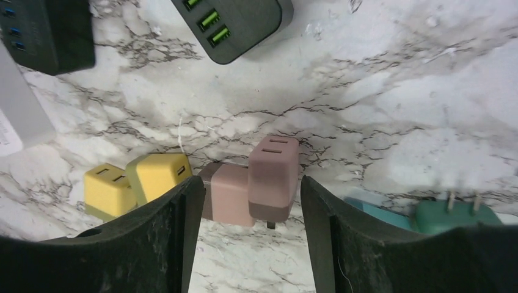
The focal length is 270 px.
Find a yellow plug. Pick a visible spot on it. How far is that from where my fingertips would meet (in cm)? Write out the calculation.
Where the fingertips would meet: pixel (251, 181), depth ≈ 14.9 cm
Yellow plug: pixel (157, 171), depth ≈ 20.3 cm
Ahead = object depth - fingertip depth = 20.3 - 14.9 = 5.4 cm
Right of the fingertips ≈ -7.4 cm
Down from the fingertips ≈ -0.1 cm
Total distance = sqrt(ahead^2 + right^2 + down^2) = sqrt(5.4^2 + (-7.4)^2 + (-0.1)^2) = 9.2 cm
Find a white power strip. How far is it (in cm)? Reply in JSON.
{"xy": [27, 130], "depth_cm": 23.8}
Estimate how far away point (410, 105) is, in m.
0.158
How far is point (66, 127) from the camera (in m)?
0.252
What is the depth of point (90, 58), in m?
0.207
